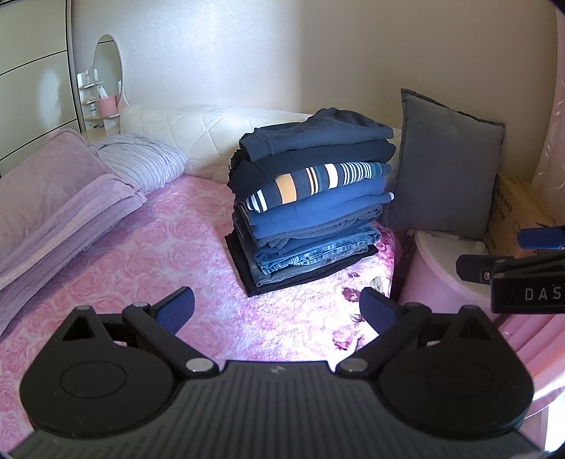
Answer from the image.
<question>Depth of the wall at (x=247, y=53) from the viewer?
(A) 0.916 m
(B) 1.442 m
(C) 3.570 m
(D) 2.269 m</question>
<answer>A</answer>
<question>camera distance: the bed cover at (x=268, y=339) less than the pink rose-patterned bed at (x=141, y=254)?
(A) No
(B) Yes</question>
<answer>B</answer>
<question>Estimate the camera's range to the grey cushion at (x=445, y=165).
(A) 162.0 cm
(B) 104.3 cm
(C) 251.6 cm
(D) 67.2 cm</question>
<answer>D</answer>
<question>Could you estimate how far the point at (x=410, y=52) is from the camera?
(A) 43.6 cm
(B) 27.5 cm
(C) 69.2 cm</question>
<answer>C</answer>
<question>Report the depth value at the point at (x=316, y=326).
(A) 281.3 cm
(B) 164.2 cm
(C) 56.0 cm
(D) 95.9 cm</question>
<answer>C</answer>
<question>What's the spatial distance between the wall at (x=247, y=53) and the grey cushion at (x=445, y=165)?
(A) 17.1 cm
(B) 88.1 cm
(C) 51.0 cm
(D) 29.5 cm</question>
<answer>B</answer>
